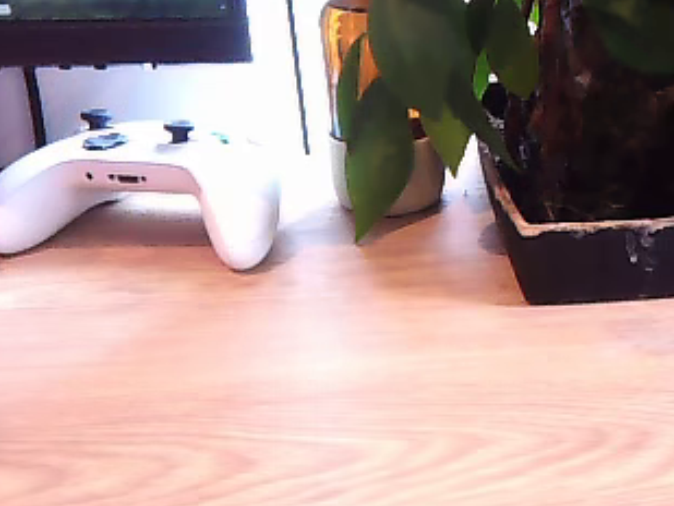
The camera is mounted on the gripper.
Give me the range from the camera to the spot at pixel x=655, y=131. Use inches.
It's about 19.7 inches away.
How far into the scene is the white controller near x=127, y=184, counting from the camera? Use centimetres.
Roughly 54.3 centimetres from the viewpoint.
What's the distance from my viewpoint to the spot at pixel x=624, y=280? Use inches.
17.6 inches from the camera.
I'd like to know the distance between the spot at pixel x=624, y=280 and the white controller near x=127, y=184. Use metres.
It comes to 0.261 metres.
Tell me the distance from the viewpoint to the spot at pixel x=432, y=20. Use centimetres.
Roughly 45.6 centimetres from the viewpoint.
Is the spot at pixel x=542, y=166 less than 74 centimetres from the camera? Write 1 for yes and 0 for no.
1
